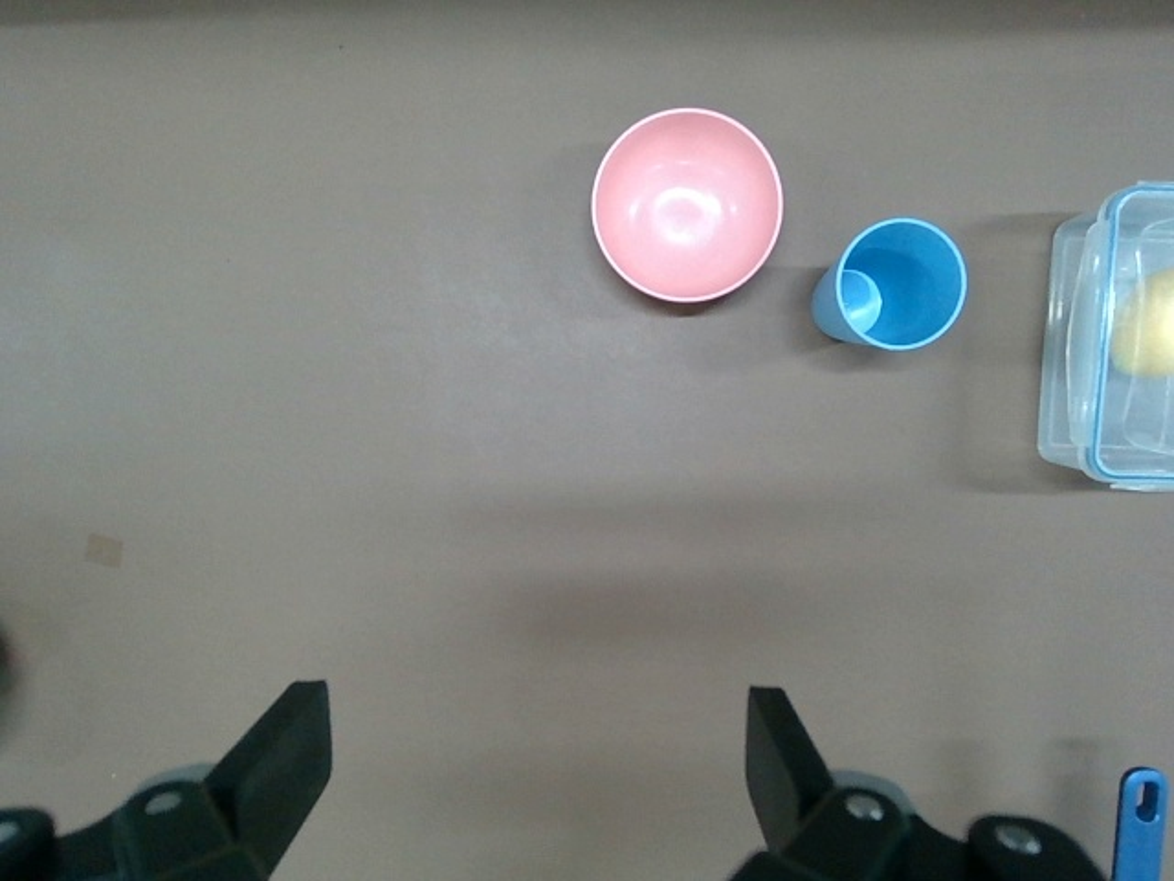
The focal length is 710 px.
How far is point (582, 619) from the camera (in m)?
0.577
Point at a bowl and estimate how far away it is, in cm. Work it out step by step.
Position in the image: (686, 197)
Opposite edges: (687, 109), (687, 301)
Apparent span = 301 − 109 = 192 px
Real span ≈ 13.5 cm
Depth = focal length × real span / apparent span = 710 × 13.5 / 192 = 49.9 cm
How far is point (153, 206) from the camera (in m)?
0.564
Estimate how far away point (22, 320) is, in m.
0.572
